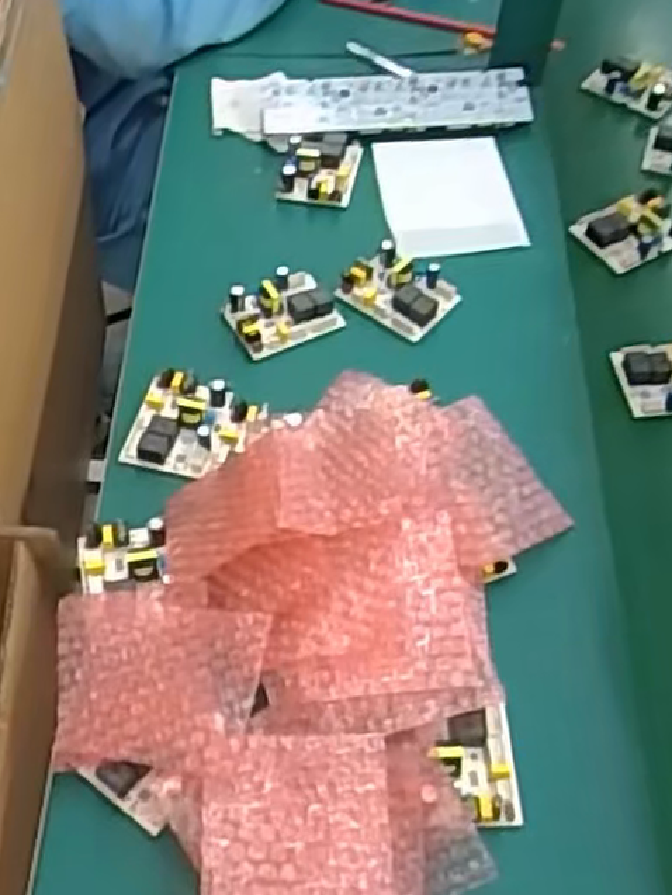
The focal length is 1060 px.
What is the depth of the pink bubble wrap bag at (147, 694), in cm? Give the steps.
Endpoints: (57, 681), (260, 681)
Physical span ≈ 12.2 cm
Span in the image = 260 − 57 = 203 px
Distance from the camera = focal length × physical span / span in the image = 1060 × 12.2 / 203 = 63.7 cm
